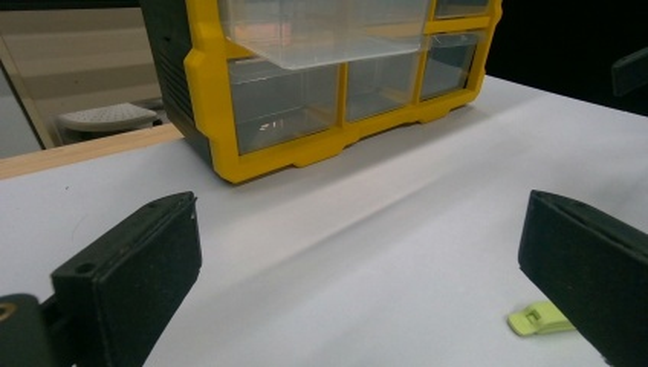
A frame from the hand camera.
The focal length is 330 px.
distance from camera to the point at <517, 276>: 22.1 centimetres
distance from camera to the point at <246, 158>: 28.8 centimetres
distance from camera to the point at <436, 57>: 40.5 centimetres
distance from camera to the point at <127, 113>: 146.2 centimetres
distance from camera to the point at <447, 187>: 30.6 centimetres
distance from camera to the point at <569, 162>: 35.5 centimetres
